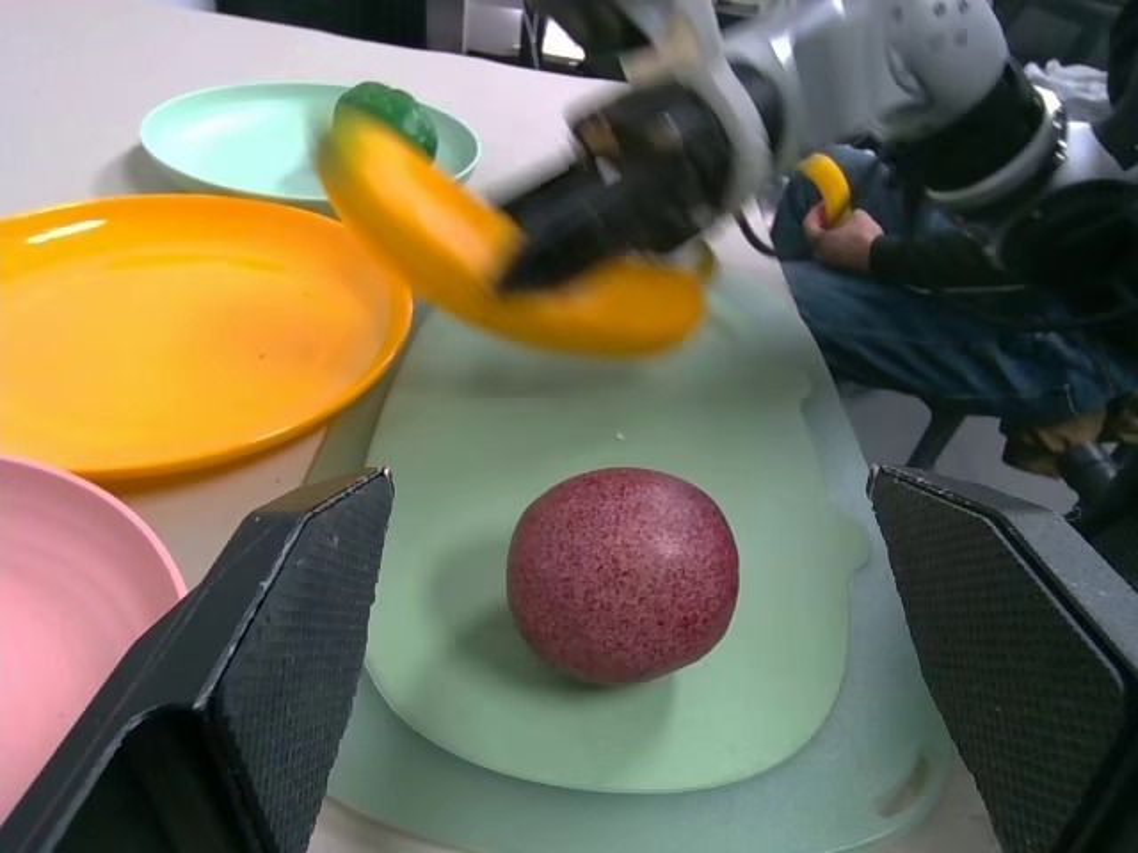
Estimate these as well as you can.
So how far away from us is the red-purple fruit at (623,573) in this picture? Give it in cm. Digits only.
16.8

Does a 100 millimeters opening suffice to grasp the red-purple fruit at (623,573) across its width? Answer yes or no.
yes

